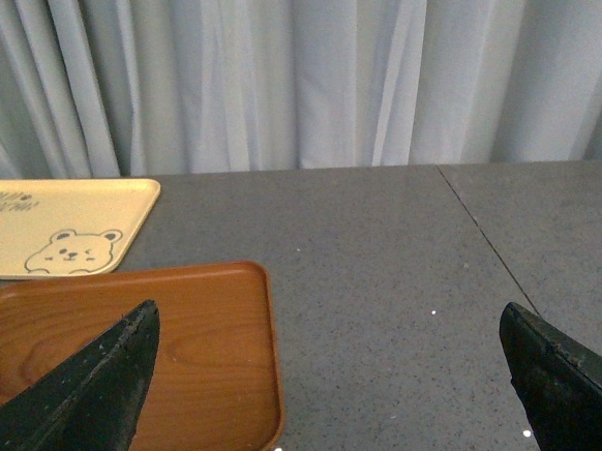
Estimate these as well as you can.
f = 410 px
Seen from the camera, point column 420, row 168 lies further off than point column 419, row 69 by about 11.3 cm.
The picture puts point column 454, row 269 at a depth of 48.0 cm.
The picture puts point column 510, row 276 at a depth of 47.0 cm.
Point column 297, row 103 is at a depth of 63.2 cm.
